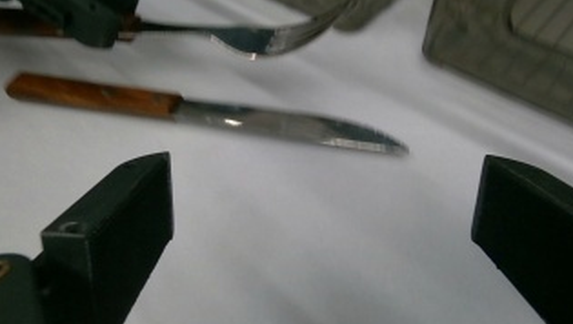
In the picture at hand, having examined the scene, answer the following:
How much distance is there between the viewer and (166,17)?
0.244m

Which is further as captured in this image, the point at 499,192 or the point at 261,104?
the point at 261,104

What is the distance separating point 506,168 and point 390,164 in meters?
0.079

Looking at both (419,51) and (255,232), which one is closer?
(255,232)

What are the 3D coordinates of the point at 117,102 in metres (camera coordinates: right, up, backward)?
(-0.081, 0.028, -0.186)

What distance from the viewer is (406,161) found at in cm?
16.4

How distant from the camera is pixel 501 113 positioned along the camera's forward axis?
6.83 inches

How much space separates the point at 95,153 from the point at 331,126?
11.0cm

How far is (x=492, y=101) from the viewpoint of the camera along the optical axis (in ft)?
0.586

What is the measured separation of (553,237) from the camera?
73 mm

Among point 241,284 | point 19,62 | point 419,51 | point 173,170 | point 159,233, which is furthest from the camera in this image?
point 19,62

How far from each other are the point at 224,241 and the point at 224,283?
0.052 ft

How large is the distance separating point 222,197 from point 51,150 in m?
0.091

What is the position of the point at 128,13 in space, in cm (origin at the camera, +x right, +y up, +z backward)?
(-7.4, 7.0, -18.2)

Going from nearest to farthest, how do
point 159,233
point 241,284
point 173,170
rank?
1. point 159,233
2. point 241,284
3. point 173,170

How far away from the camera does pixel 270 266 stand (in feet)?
0.467

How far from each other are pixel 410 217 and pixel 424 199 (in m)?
0.010

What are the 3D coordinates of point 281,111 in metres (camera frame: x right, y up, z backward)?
(-0.003, 0.023, -0.183)

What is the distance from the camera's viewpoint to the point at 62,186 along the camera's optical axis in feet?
0.566

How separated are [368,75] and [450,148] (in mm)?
56

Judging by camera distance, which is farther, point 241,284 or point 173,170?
point 173,170

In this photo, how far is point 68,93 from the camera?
19.4 cm

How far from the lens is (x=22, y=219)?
0.538 feet
